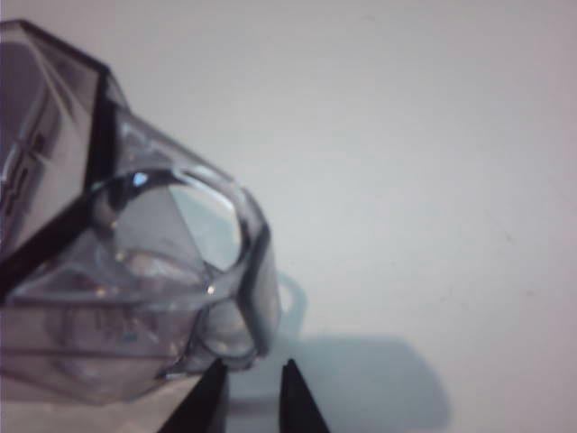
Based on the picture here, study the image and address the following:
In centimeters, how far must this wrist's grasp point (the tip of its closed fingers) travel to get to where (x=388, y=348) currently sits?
7.0

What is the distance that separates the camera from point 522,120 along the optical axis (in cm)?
19.6

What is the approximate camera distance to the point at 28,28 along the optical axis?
0.266 m

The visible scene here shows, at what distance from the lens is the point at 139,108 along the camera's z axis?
8.70 inches

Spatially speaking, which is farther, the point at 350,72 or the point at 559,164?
the point at 350,72

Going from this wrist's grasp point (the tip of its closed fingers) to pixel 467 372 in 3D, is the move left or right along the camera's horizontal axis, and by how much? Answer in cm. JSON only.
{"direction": "right", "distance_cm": 6.9}

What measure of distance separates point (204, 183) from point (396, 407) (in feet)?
0.397

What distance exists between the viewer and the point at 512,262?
0.162 meters

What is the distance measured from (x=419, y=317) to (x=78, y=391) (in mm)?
129

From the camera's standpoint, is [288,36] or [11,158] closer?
[11,158]

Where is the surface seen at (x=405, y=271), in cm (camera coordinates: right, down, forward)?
(4.4, 2.2, 16.4)

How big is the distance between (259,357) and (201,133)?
115mm

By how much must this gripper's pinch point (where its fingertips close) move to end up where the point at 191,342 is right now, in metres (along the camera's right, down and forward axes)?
(-0.030, 0.011, 0.059)

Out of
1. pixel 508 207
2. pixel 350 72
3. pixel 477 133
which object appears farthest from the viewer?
pixel 350 72

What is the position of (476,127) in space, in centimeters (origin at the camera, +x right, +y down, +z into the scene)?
(8.7, -4.2, 19.6)

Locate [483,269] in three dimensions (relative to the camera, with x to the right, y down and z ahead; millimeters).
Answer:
(74, 21, 161)

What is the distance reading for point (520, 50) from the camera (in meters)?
0.219

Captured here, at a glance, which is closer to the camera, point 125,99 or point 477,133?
point 477,133

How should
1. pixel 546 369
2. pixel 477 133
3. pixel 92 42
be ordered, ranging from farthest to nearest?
pixel 92 42 → pixel 477 133 → pixel 546 369

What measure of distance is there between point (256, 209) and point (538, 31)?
18.6 cm

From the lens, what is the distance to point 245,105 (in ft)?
0.709

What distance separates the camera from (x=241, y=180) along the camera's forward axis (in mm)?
192

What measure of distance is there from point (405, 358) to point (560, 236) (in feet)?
0.267

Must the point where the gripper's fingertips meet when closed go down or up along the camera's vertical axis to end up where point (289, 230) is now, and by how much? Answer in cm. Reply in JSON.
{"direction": "up", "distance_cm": 3.1}

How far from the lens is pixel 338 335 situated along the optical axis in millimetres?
154

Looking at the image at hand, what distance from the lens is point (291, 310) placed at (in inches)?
6.28

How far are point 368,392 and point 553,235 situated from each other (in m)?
0.098
